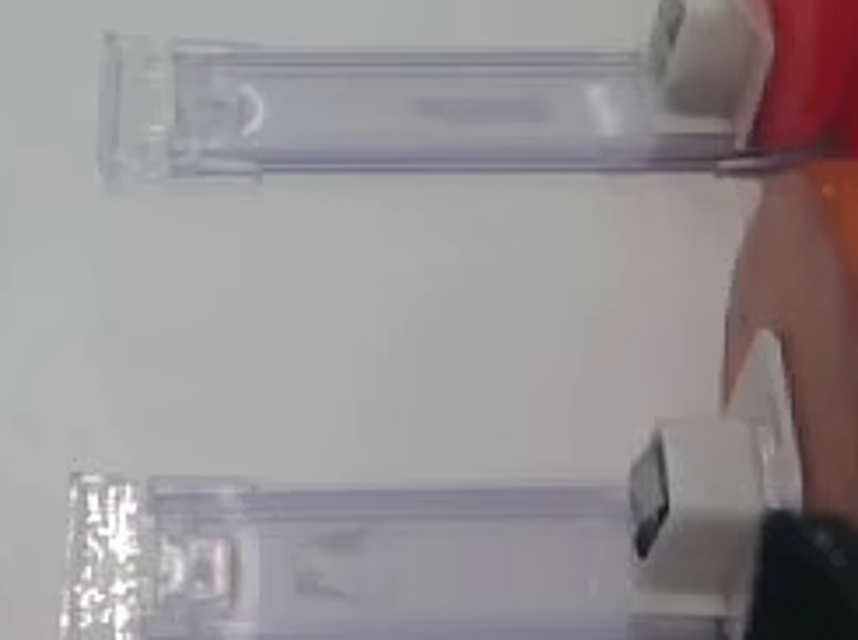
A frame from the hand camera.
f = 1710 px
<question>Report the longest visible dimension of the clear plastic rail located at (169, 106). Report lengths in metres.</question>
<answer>About 0.131 m</answer>
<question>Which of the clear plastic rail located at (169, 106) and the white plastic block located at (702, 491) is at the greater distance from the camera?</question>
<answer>The clear plastic rail</answer>
